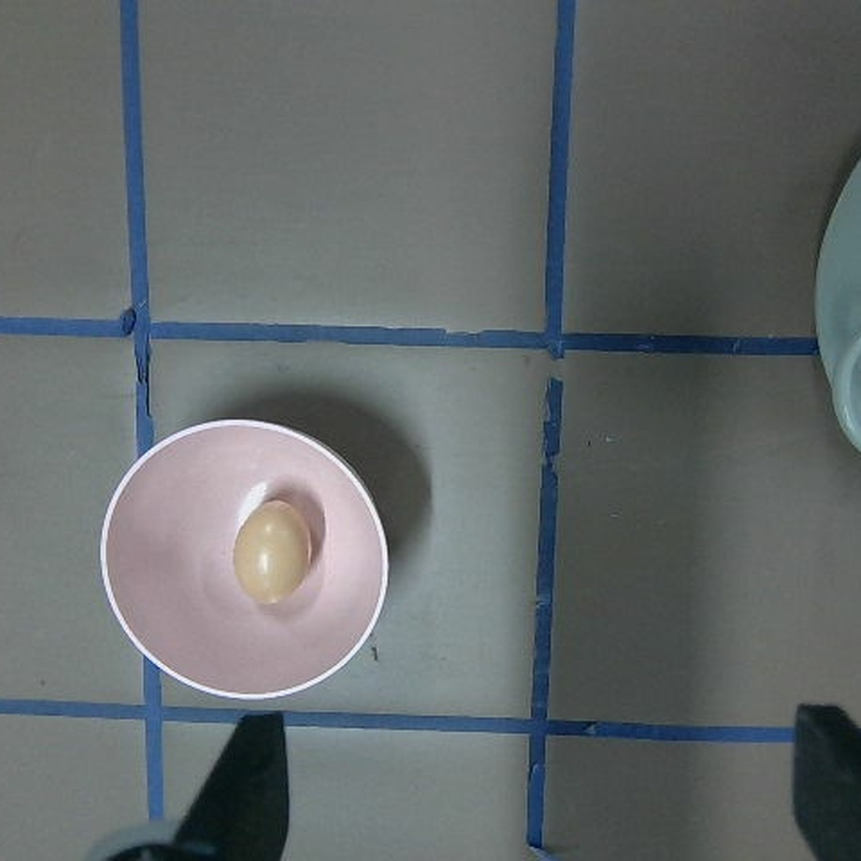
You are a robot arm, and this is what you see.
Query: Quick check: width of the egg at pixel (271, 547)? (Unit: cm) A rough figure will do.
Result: 5
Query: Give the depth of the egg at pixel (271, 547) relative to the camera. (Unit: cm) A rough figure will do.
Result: 46
